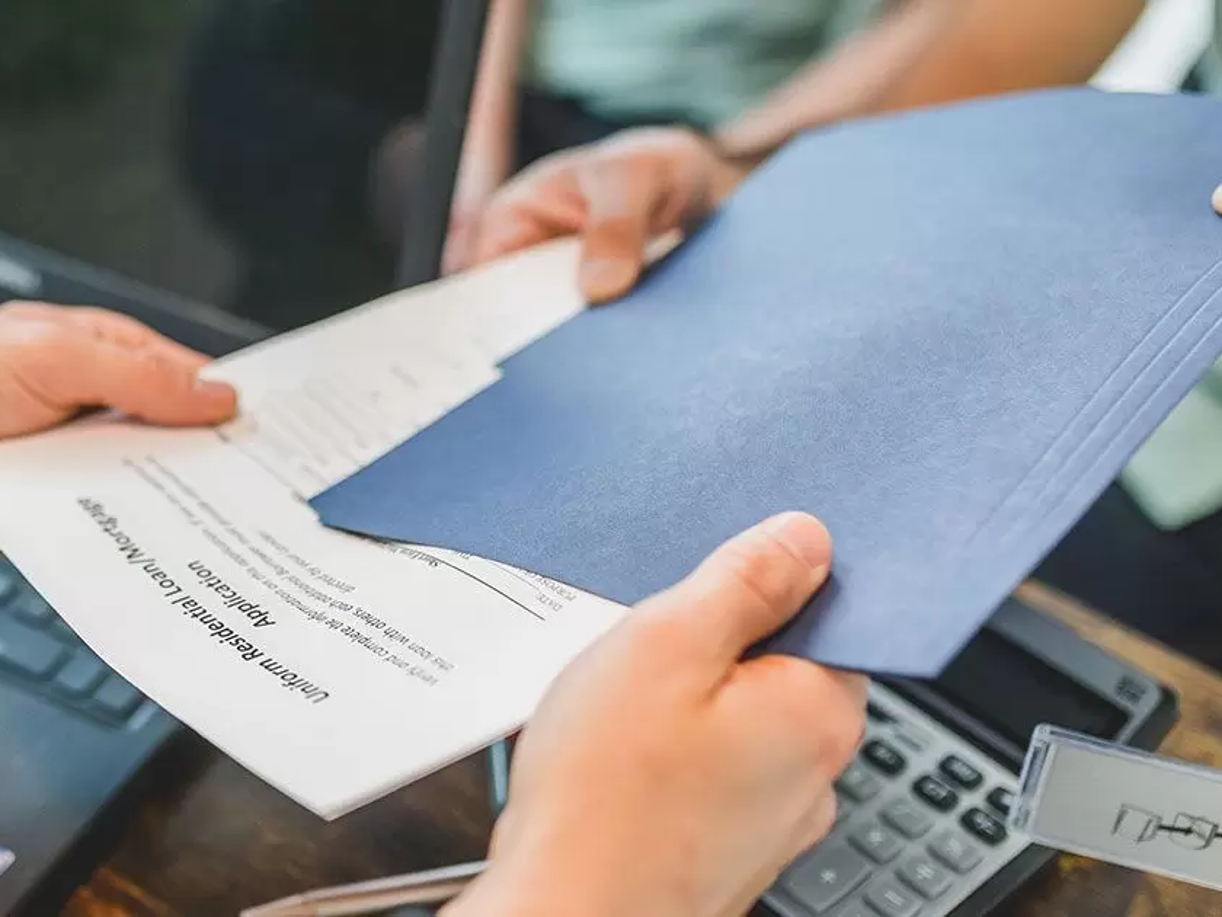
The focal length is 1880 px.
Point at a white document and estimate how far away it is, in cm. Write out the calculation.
Location: (288, 580)
Opposite edges: (10, 559), (619, 606)
Size in the image = √((619 − 10)² + (606 − 559)²) = 611 px
Real size ≈ 20.0 cm
Depth = focal length × real size / size in the image = 1880 × 20.0 / 611 = 61.5 cm
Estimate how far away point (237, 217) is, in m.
0.855
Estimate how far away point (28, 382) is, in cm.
71.5
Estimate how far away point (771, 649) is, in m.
0.551
